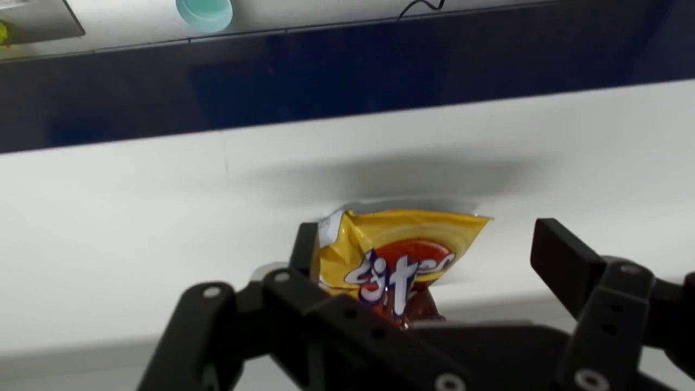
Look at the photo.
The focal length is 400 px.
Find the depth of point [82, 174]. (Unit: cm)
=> About 19.6cm.
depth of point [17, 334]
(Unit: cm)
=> About 35.2cm.
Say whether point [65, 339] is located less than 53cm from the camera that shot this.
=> Yep.
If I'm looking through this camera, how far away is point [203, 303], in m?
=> About 0.103m.
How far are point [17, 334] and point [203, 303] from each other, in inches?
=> About 14.7in.
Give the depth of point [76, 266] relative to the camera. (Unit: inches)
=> About 10.5in.
